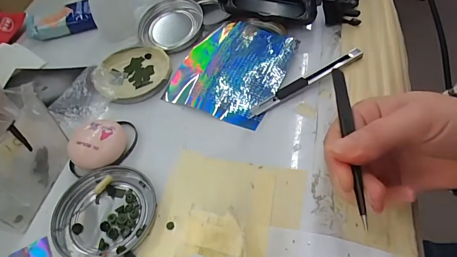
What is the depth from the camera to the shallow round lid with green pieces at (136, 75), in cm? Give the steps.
Edges: (92, 75), (170, 75)
Physical size parallel to the image plane ≈ 8.4 cm
Size in pixels = 170 - 92 = 78 px
Focal length ≈ 330 px
Distance from the camera = focal length * physical size / size in pixels = 330 * 8.4 / 78 = 35.5 cm
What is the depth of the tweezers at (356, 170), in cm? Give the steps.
Edges: (337, 68), (364, 229)
Physical size parallel to the image plane ≈ 10.5 cm
Size in pixels = sqrt((364 - 337)^2 + (229 - 68)^2) = 163 px
Distance from the camera = focal length * physical size / size in pixels = 330 * 10.5 / 163 = 21.3 cm
